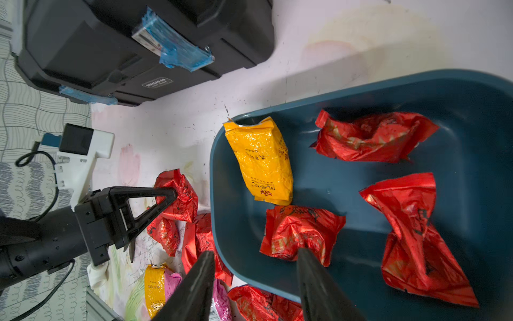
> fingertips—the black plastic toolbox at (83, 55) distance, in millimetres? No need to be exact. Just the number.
291
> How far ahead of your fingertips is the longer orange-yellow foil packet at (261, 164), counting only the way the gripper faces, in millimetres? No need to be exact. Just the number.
108
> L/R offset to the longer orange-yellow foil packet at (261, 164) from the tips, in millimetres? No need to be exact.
7 to the right
